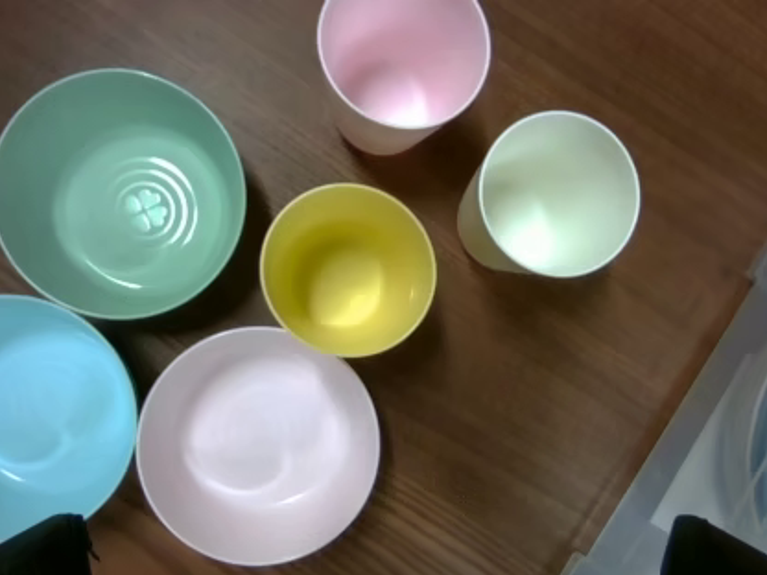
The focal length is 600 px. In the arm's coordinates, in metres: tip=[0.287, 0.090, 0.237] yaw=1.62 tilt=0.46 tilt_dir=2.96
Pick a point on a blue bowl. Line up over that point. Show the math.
Blue bowl: at (4, 408)
Where the gripper would land: (330, 391)
Error right in the image ≈ -0.178 m
Error up in the image ≈ -0.009 m
Image right, in the arm's axes = (cos(yaw), sin(yaw)) = (cos(1.62), sin(1.62)) = (-0.049, 0.999)
Image up, in the arm's axes = (-sin(yaw), cos(yaw)) = (-0.999, -0.049)
Move = error right × image right + error up × image up = -0.178 × (-0.049, 0.999) + (-0.009) × (-0.999, -0.049) = (0.018, -0.177) m
Goal = tip + move = (0.287, 0.090) + (0.018, -0.177) = (0.305, -0.087) m
Length of the move = √(0.018² + (-0.177)²) = 0.178 m
Lined up before moving (within 0.02 m)? 0.178 ≥ 0.02, so no
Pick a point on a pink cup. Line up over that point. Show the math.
Pink cup: at (402, 46)
Where the gripper would land: (330, 391)
Error right in the image ≈ 0.037 m
Error up in the image ≈ 0.189 m
Image right, in the arm's axes = (cos(yaw), sin(yaw)) = (cos(1.62), sin(1.62)) = (-0.049, 0.999)
Image up, in the arm's axes = (-sin(yaw), cos(yaw)) = (-0.999, -0.049)
Move = error right × image right + error up × image up = 0.037 × (-0.049, 0.999) + 0.189 × (-0.999, -0.049) = (-0.191, 0.028) m
Goal = tip + move = (0.287, 0.090) + (-0.191, 0.028) = (0.096, 0.118) m
Length of the move = √((-0.191)² + 0.028²) = 0.193 m
Lined up before moving (within 0.02 m)? 0.193 ≥ 0.02, so no
